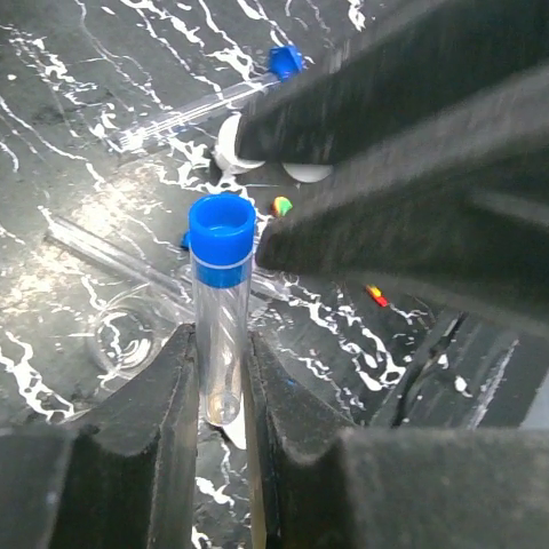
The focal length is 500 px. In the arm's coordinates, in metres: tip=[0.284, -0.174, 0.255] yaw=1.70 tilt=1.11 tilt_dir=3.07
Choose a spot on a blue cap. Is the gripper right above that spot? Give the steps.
Blue cap: pixel (222, 216)
Where the gripper would land: (105, 360)
Offset right in the image ≈ -0.021 m, ignoring height (the point only appears right of the landing spot because of the viewpoint)
Offset up in the image ≈ 0.019 m
Image right, in the arm's axes = (cos(yaw), sin(yaw)) = (cos(1.70), sin(1.70)) = (-0.129, 0.992)
Image up, in the arm's axes = (-sin(yaw), cos(yaw)) = (-0.992, -0.129)
Move = offset right × image right + offset up × image up = -0.021 × (-0.129, 0.992) + 0.019 × (-0.992, -0.129) = (-0.016, -0.023) m
New position = tip + move = (0.284, -0.174) + (-0.016, -0.023) = (0.268, -0.197) m
Distance to move = √((-0.016)² + (-0.023)²) = 0.028 m
Lined up (within 0.02 m)? 0.028 ≥ 0.02, so no
